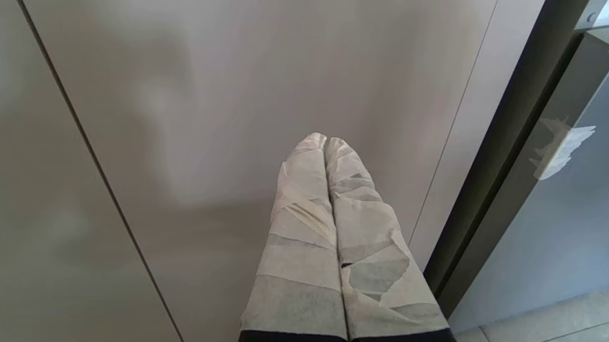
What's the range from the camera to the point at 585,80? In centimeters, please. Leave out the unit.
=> 49.7
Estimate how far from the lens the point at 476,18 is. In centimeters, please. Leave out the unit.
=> 47.0
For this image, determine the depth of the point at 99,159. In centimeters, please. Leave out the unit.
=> 45.2
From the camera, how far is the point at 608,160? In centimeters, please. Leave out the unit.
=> 61.1
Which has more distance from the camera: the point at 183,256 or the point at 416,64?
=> point at 183,256
